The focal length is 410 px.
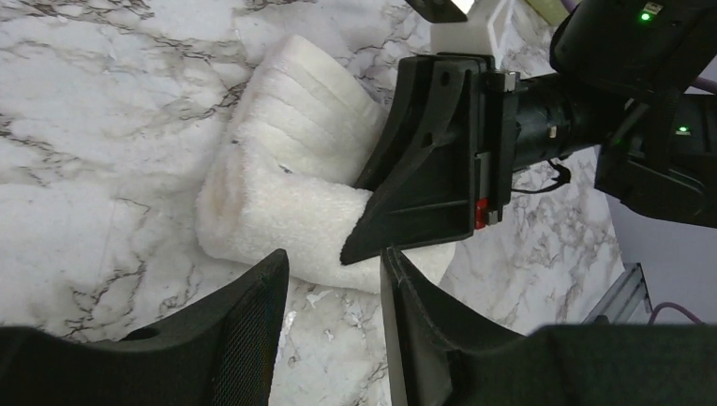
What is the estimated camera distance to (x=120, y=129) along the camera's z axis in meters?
0.192

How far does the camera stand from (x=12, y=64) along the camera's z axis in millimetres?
167

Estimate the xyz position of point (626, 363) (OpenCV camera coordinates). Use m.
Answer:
(0.021, 0.013, 0.032)

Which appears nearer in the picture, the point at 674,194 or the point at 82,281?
the point at 82,281

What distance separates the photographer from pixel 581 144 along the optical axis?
26.4 cm

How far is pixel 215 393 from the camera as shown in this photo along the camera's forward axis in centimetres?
6.8

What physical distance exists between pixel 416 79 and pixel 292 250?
12.0 centimetres

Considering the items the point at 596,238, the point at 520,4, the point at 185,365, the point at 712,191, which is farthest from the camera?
the point at 596,238

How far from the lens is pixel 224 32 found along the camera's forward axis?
23.9 centimetres

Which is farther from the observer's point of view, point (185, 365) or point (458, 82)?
point (458, 82)

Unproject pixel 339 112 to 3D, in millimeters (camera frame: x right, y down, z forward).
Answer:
(-12, -56, 251)

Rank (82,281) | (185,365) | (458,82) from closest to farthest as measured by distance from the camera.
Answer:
(185,365)
(82,281)
(458,82)

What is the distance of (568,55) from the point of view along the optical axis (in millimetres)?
234

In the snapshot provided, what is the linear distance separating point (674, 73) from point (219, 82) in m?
0.249

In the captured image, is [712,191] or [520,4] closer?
[712,191]

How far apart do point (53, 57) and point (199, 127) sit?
2.69 inches

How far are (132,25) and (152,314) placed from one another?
0.144 metres

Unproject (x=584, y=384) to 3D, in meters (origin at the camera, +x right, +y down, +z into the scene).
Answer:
(0.017, 0.014, 0.031)

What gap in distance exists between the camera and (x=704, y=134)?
23.6 centimetres

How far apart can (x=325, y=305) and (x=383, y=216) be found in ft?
0.244

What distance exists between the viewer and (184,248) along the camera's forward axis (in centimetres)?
20.2

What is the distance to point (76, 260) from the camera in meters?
0.171
